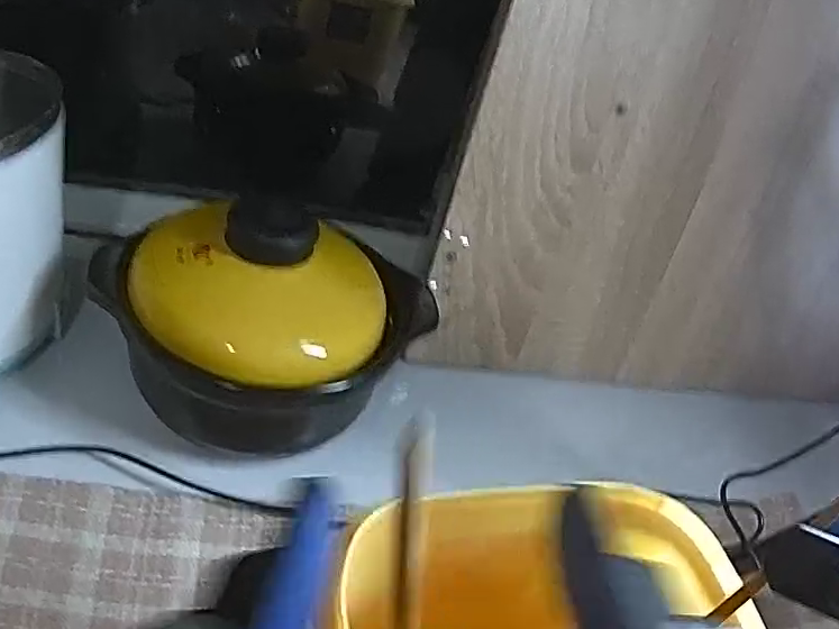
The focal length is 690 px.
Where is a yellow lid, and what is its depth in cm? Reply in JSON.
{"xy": [252, 322], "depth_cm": 33.0}
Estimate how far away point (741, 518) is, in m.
0.457
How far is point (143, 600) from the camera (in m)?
0.287
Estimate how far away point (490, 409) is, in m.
0.474
